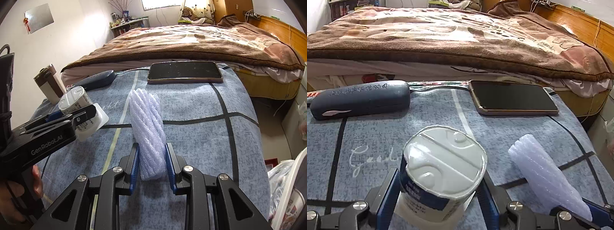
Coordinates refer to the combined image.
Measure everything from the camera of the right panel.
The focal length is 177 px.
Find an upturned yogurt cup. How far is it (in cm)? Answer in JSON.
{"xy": [442, 172], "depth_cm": 8.8}
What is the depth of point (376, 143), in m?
0.19
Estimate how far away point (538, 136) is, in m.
0.21
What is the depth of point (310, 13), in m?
1.25
